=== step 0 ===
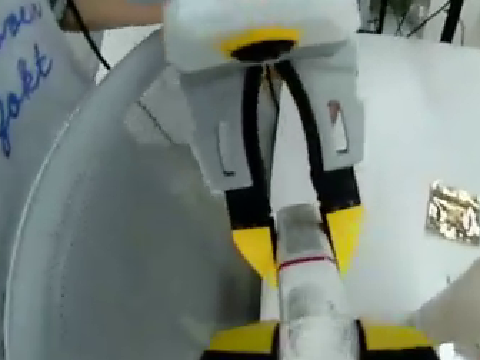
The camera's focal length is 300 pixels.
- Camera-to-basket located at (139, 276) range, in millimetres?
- about 202 mm
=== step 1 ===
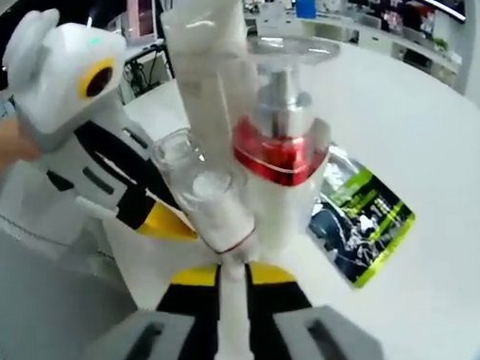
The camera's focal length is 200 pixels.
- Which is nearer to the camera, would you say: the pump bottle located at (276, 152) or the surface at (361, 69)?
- the pump bottle located at (276, 152)
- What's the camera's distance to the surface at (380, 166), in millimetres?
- about 217 mm
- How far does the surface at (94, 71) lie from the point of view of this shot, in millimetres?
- about 73 mm
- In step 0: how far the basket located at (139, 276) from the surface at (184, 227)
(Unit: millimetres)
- about 68 mm
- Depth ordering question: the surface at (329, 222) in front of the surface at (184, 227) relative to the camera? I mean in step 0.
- yes
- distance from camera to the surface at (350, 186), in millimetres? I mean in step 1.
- about 202 mm
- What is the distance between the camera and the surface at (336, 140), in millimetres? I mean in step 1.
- about 259 mm
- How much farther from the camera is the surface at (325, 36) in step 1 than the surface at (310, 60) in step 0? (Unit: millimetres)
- 2070 mm
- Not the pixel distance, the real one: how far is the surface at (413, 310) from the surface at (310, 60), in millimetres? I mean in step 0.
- about 219 mm
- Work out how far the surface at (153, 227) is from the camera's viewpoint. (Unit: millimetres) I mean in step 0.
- about 229 mm
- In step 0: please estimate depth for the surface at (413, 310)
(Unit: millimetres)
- about 208 mm
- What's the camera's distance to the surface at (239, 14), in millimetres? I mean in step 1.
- about 57 mm
